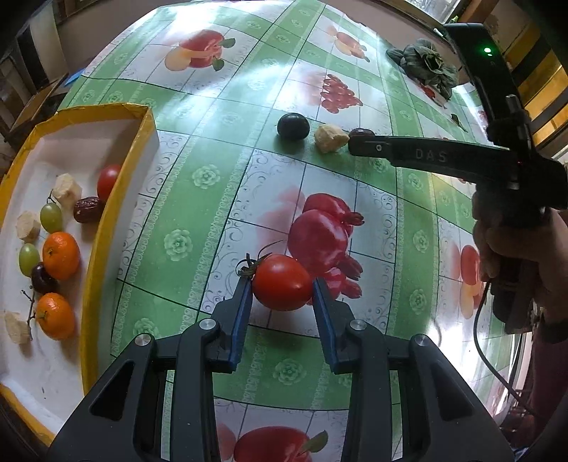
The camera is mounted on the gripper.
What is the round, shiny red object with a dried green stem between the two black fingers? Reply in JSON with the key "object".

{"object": "tomato"}

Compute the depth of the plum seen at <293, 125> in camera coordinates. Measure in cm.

17.4 centimeters

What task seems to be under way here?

Sorting or moving small produce

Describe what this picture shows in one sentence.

A black gripper holds a small red tomato above a table with a fruit-patterned green and white cover, with a box of small produce on the left and a hand holding another black device on the right.

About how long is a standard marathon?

A standard marathon is about 42.2 kilometres long.

